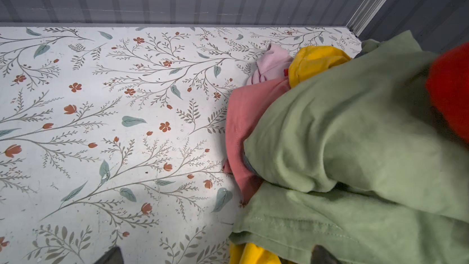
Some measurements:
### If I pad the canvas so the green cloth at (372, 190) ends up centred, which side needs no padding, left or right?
left

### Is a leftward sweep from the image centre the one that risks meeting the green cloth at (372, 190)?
no

